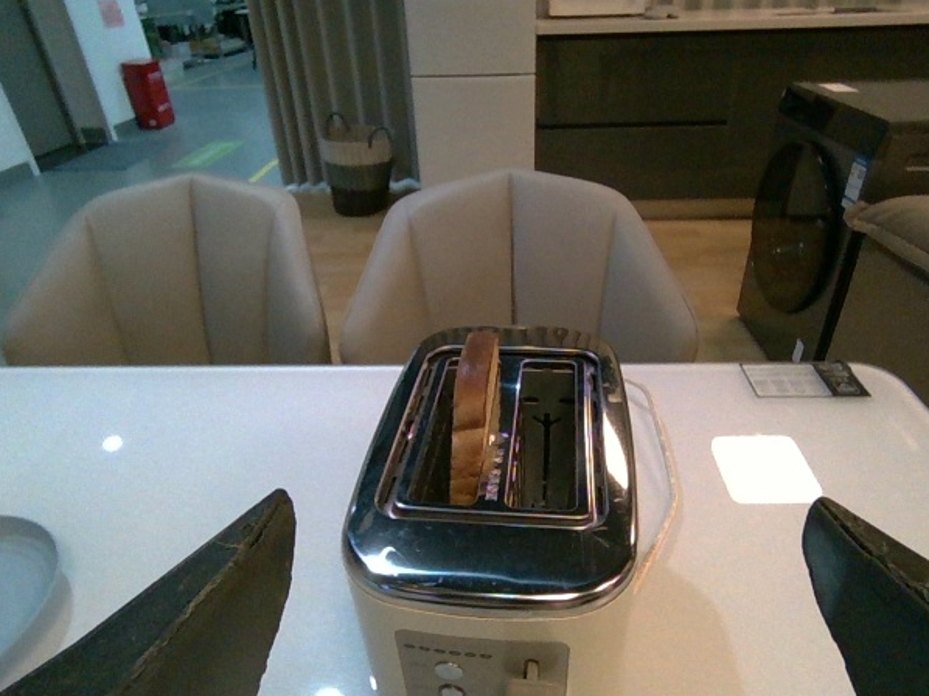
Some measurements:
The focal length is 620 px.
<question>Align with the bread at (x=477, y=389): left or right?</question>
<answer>The answer is left.</answer>
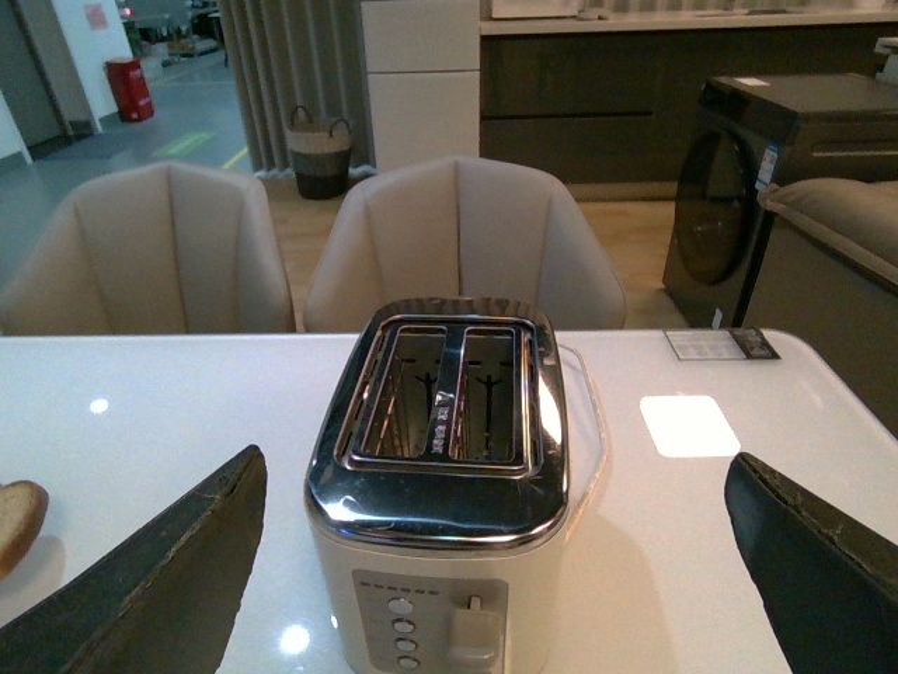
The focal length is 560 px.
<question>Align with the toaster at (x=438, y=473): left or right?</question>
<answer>The answer is left.</answer>
